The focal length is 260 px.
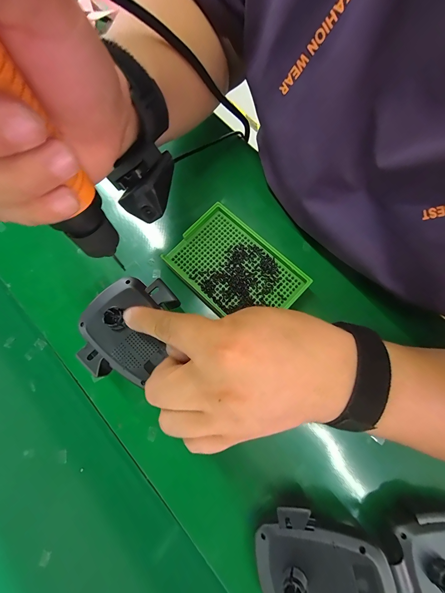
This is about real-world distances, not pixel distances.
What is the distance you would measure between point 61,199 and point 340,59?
19.6 cm

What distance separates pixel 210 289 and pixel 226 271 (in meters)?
0.027

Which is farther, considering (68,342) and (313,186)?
(68,342)

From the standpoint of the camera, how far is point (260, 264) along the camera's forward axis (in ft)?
0.947

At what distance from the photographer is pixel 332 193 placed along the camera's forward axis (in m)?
0.236

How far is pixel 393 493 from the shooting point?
0.833ft

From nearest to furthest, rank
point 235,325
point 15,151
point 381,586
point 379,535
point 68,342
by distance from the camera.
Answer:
point 15,151 → point 235,325 → point 381,586 → point 379,535 → point 68,342

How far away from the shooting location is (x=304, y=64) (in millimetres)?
198

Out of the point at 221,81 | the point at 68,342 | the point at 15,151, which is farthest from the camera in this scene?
the point at 221,81

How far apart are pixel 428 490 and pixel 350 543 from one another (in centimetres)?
11.3

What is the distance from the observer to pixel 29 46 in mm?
96

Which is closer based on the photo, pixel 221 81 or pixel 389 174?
pixel 389 174

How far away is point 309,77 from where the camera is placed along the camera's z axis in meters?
0.198

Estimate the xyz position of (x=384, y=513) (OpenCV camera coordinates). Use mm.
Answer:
(146, 196, 238)

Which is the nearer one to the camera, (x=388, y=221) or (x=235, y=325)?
(x=235, y=325)

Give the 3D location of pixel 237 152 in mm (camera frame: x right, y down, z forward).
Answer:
(19, -186, 340)

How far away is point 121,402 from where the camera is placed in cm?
27.9

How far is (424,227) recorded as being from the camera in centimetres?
19.4

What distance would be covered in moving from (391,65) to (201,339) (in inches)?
7.88

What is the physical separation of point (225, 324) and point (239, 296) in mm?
125

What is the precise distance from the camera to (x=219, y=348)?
0.491 ft

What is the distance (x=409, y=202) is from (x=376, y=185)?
27mm

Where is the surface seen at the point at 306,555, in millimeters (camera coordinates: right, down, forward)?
(67, 206, 211)
